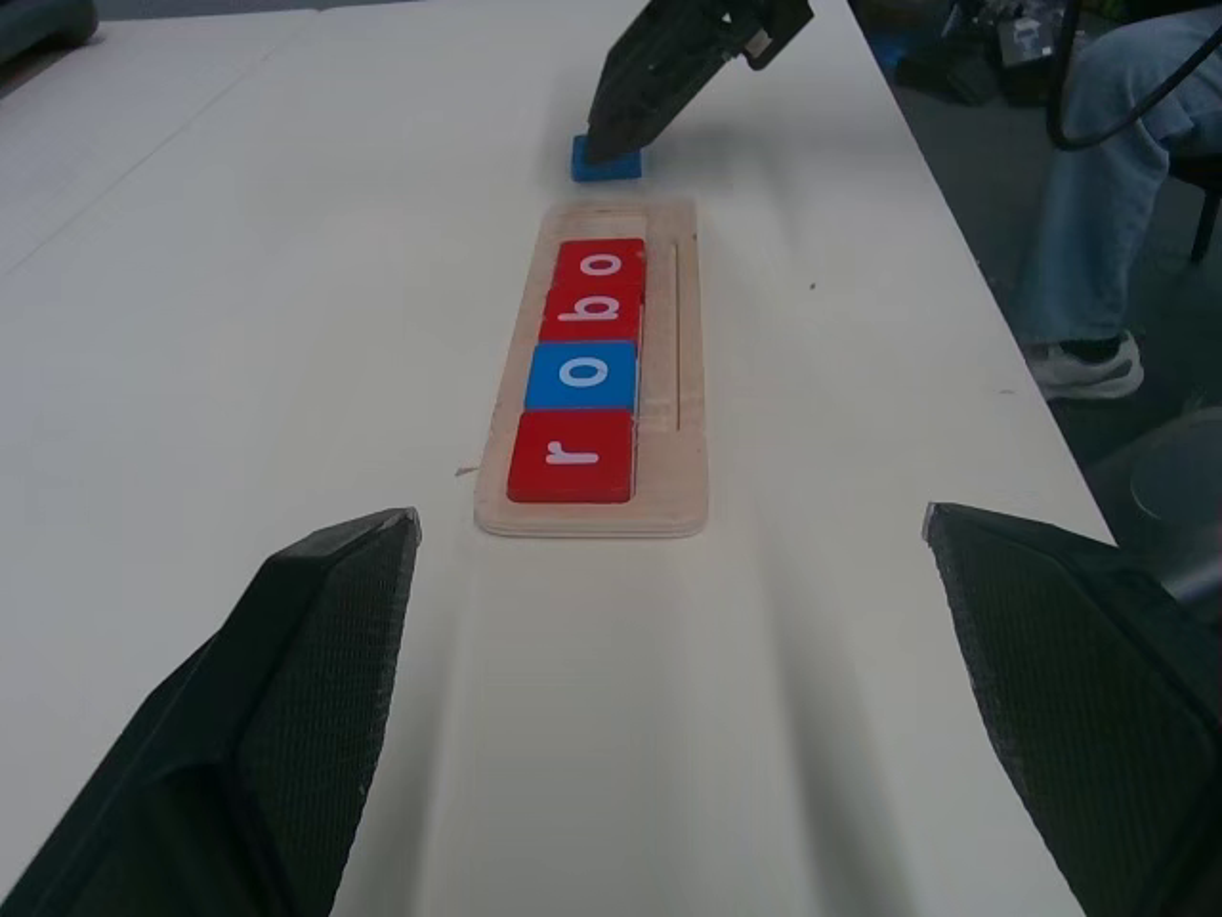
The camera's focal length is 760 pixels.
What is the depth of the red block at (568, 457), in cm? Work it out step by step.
True size: about 3.1 cm
Edge pixels: (512, 457), (632, 457)
Size in pixels = 632 - 512 = 120 px
Depth = focal length * true size / size in pixels = 760 * 3.1 / 120 = 19.6 cm
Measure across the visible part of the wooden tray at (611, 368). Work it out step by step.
True size: about 6.0 cm
Edge pixels: (506, 368), (701, 368)
Size in pixels = 701 - 506 = 195 px
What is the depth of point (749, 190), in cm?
31.0
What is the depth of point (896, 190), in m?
0.304
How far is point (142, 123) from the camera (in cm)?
41.6
